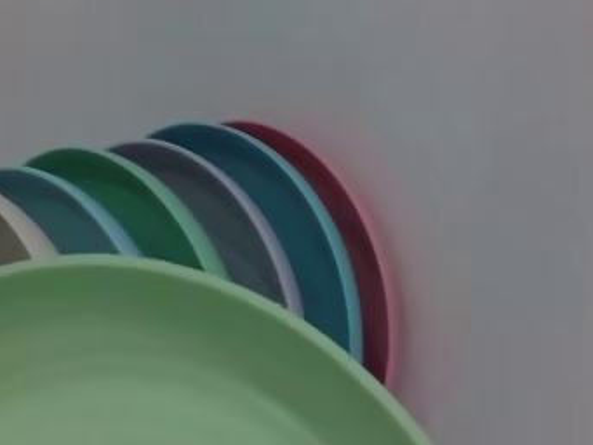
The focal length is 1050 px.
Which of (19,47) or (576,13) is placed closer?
(576,13)

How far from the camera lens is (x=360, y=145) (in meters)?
0.47

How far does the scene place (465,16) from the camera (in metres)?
0.42

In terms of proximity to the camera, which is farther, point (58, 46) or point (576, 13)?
point (58, 46)

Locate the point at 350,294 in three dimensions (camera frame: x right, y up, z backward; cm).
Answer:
(2.3, -3.1, -45.8)

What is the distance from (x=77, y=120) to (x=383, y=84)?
207 millimetres

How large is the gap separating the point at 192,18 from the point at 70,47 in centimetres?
9.4

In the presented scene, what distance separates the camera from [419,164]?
450 mm

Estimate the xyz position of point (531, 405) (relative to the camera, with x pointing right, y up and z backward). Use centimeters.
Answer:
(10.0, -7.8, -45.7)

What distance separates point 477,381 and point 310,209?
0.11 meters

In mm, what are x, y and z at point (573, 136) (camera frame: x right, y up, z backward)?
(105, 33, -405)

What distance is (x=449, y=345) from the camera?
474mm

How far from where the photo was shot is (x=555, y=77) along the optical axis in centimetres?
40.2

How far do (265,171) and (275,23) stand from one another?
68 mm

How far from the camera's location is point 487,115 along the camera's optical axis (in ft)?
1.39

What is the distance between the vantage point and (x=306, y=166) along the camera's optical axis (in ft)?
1.59

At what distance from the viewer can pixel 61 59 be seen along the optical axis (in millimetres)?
572

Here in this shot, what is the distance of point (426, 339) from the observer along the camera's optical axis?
1.584ft

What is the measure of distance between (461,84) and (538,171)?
4.6 cm

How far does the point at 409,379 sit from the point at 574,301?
10.0cm
